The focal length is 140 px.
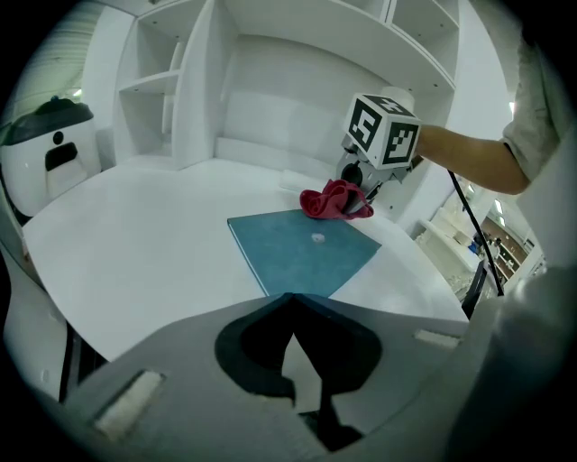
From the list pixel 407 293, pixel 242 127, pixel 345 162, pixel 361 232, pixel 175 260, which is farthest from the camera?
pixel 242 127

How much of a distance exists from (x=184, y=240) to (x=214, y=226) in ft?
0.140

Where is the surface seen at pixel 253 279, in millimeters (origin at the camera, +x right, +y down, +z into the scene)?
(-36, 49, 126)

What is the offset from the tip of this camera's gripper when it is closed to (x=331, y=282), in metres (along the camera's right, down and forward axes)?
(0.036, 0.005, 0.029)

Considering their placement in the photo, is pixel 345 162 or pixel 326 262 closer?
pixel 326 262

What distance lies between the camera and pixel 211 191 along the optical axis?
24.5 centimetres

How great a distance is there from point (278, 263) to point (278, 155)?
0.470 metres

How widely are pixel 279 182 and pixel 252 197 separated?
13.6 centimetres

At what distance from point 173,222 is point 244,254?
0.382ft

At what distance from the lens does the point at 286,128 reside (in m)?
0.447

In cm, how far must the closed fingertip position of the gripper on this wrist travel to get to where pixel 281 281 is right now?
2.3

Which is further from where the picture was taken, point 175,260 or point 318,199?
point 318,199

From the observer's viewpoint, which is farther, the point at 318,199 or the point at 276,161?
the point at 276,161

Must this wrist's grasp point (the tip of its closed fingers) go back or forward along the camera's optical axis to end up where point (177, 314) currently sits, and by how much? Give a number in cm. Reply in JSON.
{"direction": "back", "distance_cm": 3.2}

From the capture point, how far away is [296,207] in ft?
0.913

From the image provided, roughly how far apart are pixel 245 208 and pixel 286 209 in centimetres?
7.7

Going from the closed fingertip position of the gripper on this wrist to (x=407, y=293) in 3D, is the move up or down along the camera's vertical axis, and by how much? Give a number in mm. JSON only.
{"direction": "down", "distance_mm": 46}

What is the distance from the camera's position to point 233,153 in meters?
0.466

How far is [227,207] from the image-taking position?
0.702 ft

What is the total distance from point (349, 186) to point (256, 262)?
0.584ft

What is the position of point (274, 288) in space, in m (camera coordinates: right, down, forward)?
(-0.015, 0.054, 0.119)

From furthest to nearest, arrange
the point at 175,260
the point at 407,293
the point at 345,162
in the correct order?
the point at 345,162
the point at 407,293
the point at 175,260

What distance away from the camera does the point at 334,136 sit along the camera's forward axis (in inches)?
18.22

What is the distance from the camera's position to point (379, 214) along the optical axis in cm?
43.1

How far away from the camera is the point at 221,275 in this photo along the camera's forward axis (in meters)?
0.119

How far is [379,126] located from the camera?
10.6 cm

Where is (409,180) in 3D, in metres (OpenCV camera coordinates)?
(0.423, -0.176, 0.376)
